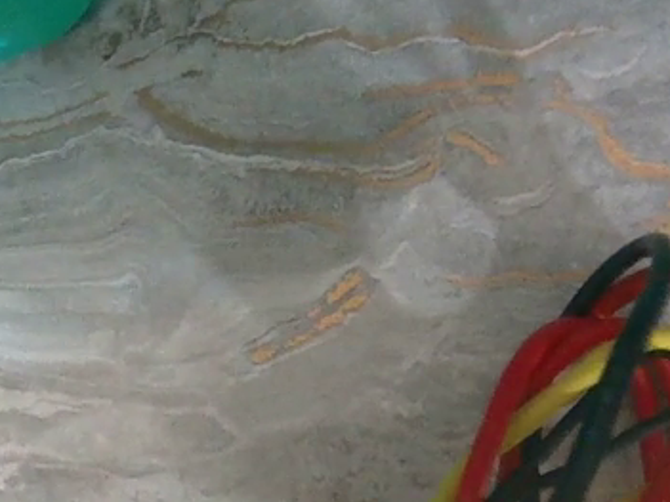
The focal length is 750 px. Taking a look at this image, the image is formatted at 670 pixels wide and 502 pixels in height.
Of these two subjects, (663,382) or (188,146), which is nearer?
(663,382)

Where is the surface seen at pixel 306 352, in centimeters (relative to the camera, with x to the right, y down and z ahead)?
(-0.5, 1.6, 11.9)

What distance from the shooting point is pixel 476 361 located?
0.371ft

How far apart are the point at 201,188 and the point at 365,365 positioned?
0.040 m

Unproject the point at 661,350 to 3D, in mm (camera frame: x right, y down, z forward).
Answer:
(44, 14, 105)

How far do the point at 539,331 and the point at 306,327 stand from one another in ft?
0.117

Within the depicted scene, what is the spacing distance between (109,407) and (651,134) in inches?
3.73

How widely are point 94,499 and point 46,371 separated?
2.5 centimetres

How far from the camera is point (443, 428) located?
4.46 inches

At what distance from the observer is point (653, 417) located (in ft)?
0.341

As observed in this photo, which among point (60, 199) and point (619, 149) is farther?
point (60, 199)

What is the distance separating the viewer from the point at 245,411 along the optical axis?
121 millimetres

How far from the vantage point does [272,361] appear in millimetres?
120

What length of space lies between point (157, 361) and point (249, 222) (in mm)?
29

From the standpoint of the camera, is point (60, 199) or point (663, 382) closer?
point (663, 382)

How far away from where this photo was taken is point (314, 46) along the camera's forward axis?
12.3 centimetres

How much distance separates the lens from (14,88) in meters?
0.136

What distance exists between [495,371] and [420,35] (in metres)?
0.052

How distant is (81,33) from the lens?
134mm

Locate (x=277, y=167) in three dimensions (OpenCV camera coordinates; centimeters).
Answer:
(-1.0, -1.3, 12.3)

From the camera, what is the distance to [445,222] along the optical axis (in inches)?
4.57
